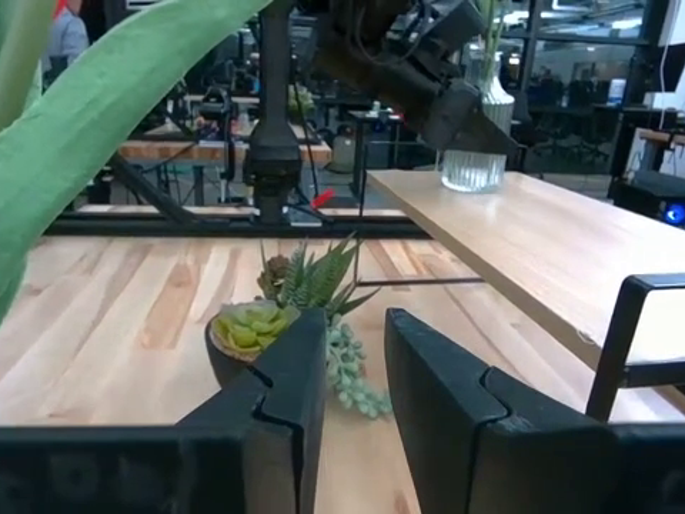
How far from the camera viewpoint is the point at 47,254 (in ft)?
2.050

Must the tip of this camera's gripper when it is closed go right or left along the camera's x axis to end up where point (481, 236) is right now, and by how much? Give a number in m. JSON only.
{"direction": "right", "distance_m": 0.092}

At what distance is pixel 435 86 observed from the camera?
15.54 inches

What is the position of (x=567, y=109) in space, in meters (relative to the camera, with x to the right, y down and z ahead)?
(1.809, -1.192, 3.804)

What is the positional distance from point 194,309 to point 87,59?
1.550 feet

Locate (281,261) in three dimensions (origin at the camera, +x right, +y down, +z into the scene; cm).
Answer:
(-5.0, 0.4, 37.7)

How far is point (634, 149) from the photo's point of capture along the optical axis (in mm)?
3588

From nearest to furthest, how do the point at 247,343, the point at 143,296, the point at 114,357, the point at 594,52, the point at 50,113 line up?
1. the point at 50,113
2. the point at 247,343
3. the point at 114,357
4. the point at 143,296
5. the point at 594,52

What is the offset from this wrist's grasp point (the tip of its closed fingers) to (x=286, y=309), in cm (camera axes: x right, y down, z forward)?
(-4.9, 2.2, 24.4)

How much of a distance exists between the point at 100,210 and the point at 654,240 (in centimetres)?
78.7

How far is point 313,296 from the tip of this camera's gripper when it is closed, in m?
0.251

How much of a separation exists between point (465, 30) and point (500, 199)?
0.152 meters

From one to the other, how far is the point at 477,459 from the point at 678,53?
4415 mm

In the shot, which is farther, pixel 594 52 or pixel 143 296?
pixel 594 52

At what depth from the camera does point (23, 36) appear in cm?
6.7

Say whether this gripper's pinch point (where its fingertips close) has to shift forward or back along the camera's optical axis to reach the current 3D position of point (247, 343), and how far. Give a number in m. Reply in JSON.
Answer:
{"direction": "forward", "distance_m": 0.217}

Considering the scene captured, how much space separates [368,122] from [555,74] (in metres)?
1.665

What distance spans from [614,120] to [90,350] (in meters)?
4.165

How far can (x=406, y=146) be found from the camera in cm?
344.5

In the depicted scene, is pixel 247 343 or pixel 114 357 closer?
pixel 247 343

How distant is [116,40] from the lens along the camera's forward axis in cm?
6.5

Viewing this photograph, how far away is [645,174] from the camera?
329.3cm

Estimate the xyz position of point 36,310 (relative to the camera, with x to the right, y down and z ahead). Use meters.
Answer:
(-0.329, 0.058, 0.482)

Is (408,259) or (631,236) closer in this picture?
(631,236)

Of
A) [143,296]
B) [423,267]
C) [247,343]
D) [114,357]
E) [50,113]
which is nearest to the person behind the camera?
[50,113]

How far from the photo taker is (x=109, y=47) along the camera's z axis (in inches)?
2.57

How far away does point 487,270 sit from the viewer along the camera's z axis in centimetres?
28.0
